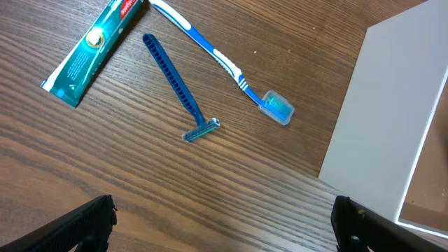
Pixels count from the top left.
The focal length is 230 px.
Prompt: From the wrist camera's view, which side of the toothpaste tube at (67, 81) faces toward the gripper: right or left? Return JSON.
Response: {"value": "right"}

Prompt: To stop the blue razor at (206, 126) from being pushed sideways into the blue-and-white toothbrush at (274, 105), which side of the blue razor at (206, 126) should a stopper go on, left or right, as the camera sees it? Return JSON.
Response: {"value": "right"}

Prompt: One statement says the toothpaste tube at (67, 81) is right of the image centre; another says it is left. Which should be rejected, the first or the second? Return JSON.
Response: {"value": "the first"}

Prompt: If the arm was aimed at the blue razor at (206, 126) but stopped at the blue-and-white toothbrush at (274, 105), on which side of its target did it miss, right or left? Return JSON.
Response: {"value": "right"}

